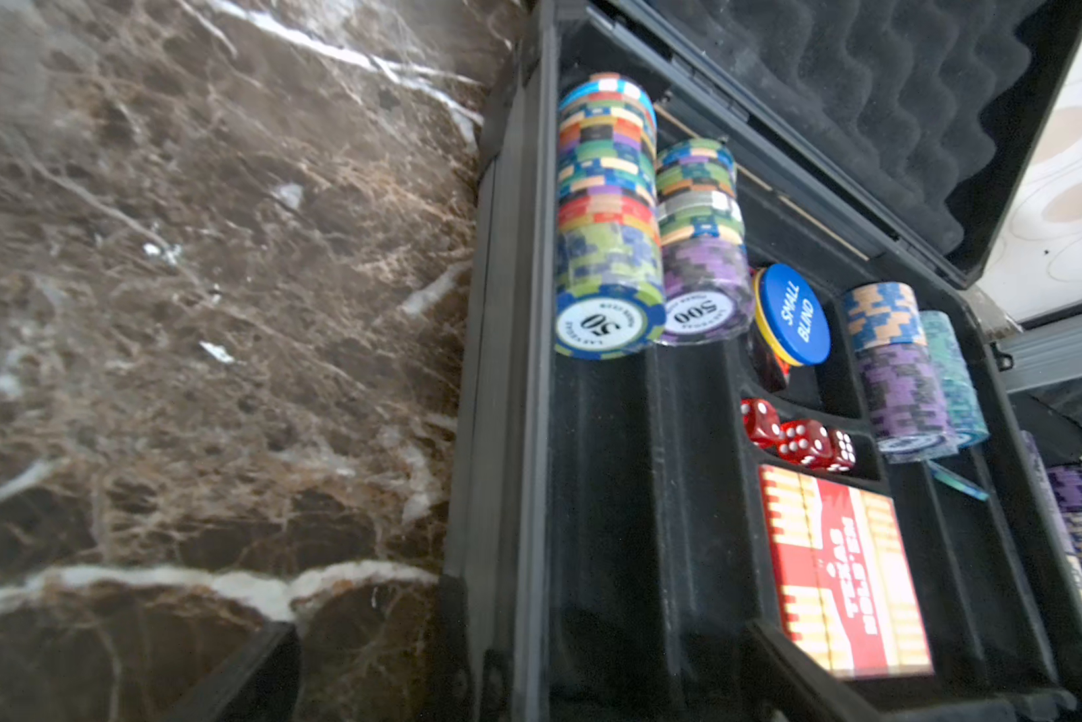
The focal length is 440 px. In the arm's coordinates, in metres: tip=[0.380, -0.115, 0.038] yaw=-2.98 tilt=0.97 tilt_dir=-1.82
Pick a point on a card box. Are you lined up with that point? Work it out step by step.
Card box: at (847, 568)
Going straight down, the gripper lands at: (461, 634)
Offset right in the image ≈ 0.142 m
Offset up in the image ≈ 0.016 m
Image right, in the arm's axes = (cos(yaw), sin(yaw)) = (cos(-2.98), sin(-2.98)) = (-0.987, -0.161)
Image up, in the arm's axes = (-sin(yaw), cos(yaw)) = (0.161, -0.987)
Move = offset right · image right + offset up · image up = 0.142 · (-0.987, -0.161) + 0.016 · (0.161, -0.987) = (-0.138, -0.039) m
Goal = tip + move = (0.380, -0.115) + (-0.138, -0.039) = (0.242, -0.154) m
Length of the move = √((-0.138)² + (-0.039)²) = 0.143 m
Lined up (within 0.02 m)? 0.143 ≥ 0.02, so no
